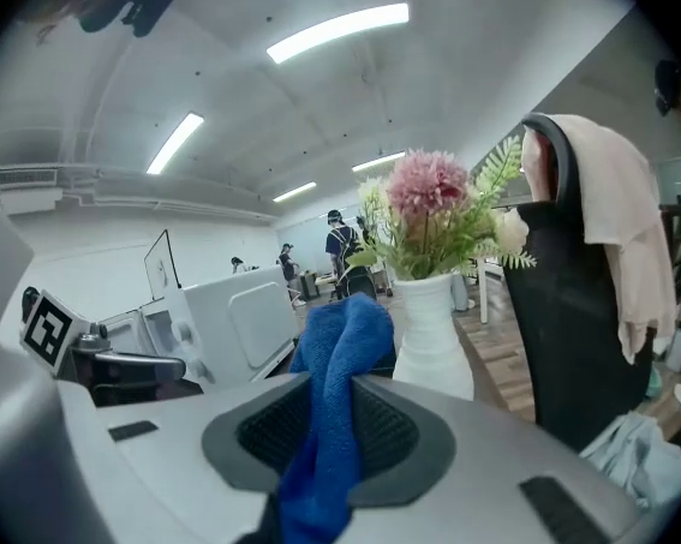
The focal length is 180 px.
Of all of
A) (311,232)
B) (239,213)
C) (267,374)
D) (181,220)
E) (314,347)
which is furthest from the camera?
(311,232)

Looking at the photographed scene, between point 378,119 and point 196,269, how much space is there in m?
5.131

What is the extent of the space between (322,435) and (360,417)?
0.092ft

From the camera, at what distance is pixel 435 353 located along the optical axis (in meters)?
0.156

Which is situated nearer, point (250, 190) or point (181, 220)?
point (181, 220)

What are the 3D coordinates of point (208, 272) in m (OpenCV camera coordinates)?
(-2.936, -0.037, 3.478)

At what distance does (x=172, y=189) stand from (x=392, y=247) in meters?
4.576

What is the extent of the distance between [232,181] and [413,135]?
490.4 cm

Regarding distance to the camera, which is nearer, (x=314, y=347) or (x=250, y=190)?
(x=314, y=347)

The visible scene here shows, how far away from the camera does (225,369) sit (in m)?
0.270

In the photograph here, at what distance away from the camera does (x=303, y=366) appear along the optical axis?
0.106 metres

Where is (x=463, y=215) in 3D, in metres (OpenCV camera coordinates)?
(0.090, -0.042, 0.118)

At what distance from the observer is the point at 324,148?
406.3cm

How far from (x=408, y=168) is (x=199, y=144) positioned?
4.330 m

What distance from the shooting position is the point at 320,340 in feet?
0.366

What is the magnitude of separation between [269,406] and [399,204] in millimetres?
148

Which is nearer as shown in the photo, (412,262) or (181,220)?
(412,262)

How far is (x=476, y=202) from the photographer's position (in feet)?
0.374

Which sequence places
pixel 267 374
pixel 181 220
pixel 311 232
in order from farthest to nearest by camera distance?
pixel 311 232
pixel 181 220
pixel 267 374

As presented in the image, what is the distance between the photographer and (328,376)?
0.311 ft

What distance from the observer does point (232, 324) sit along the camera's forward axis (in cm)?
31.2

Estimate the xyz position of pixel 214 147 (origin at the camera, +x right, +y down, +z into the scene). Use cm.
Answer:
(-244.6, -253.3, 276.3)

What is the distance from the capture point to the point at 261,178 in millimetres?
4502
